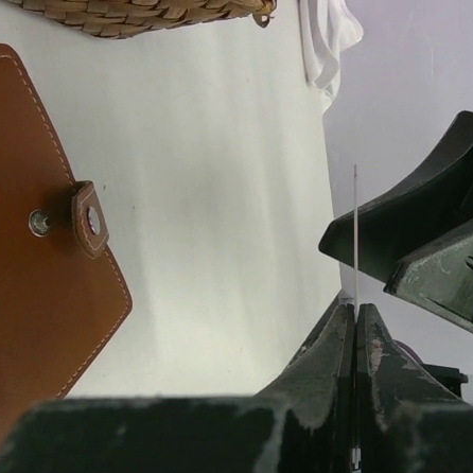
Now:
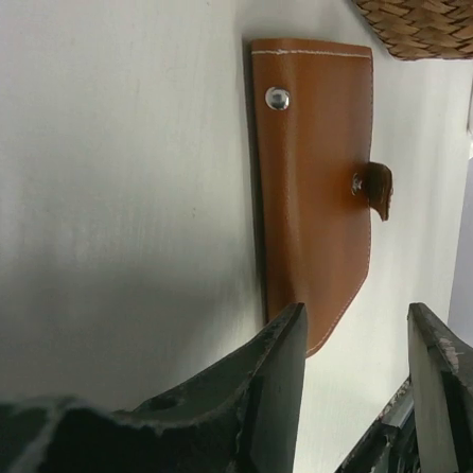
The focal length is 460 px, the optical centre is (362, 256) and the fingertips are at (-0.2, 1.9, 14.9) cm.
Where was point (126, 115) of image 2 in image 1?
out of view
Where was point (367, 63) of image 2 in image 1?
[10, 64]
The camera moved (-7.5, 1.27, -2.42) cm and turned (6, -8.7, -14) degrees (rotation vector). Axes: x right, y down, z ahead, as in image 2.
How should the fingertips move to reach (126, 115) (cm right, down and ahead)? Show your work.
Match in image 1: out of view, so can't triangulate
Estimated depth ≈ 9.3 cm
Right of the camera = (x − centre x) × depth ÷ focal length = (126 − 362) × 9.3 ÷ 460 = -4.8 cm
Down from the camera = (y − centre y) × depth ÷ focal length = (115 − 256) × 9.3 ÷ 460 = -2.9 cm
Offset = (right, down, depth) − fingertips = (-4.8, -2.9, 9.3) − (-0.2, 1.9, 14.9) = (-4.6, -4.8, -5.6) cm
Is that point where the fingertips would close? no
